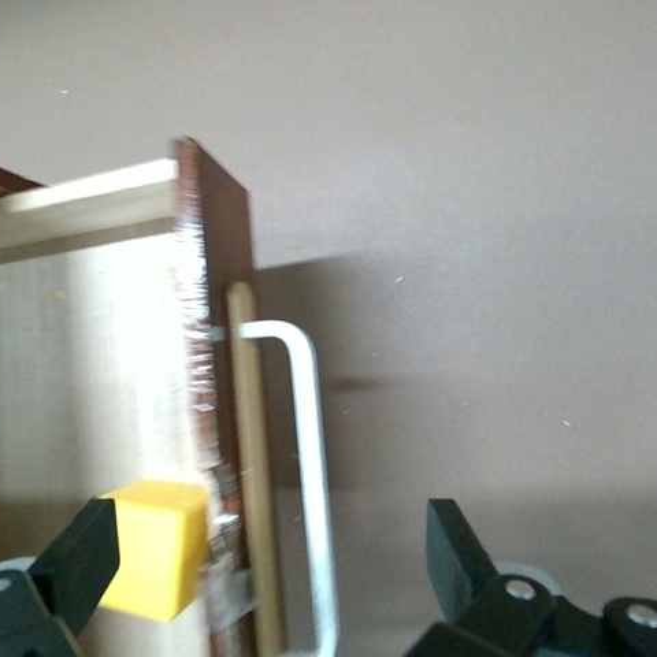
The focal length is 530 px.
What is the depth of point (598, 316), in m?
0.33
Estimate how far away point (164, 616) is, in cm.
24.2
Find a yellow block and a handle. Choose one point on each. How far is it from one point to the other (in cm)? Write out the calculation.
Yellow block: at (160, 513), depth ≈ 24.5 cm
Handle: at (300, 349), depth ≈ 24.9 cm
Difference across the image ≈ 10.0 cm
Depth difference = 24.9 − 24.5 = 0.4 cm
Total distance = √(difference across the image² + depth difference²) = √(10.0² + 0.4²) = 10.0 cm
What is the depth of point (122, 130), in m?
0.46
